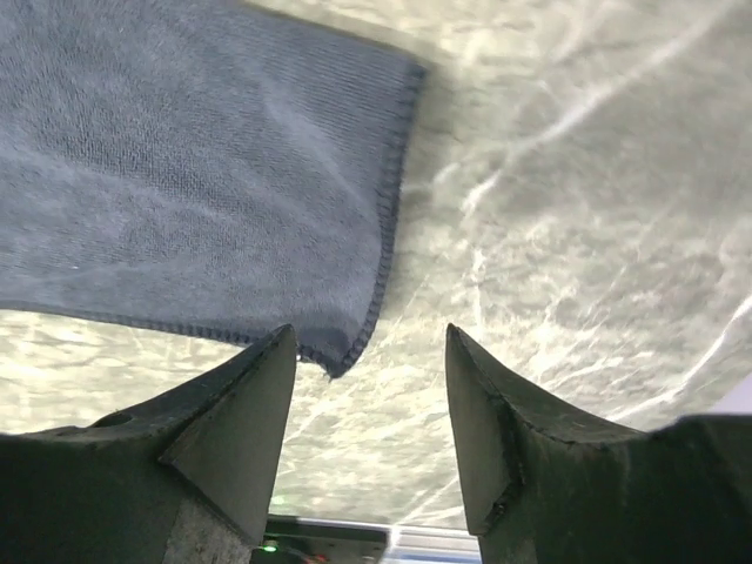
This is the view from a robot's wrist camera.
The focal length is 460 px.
How much reach is still needed along the approach axis to get level with the towel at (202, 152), in cm?
=> About 5.8 centimetres.
How far sideways must you move the gripper to be aligned with the towel, in cm?
=> Left by 6.0 centimetres.
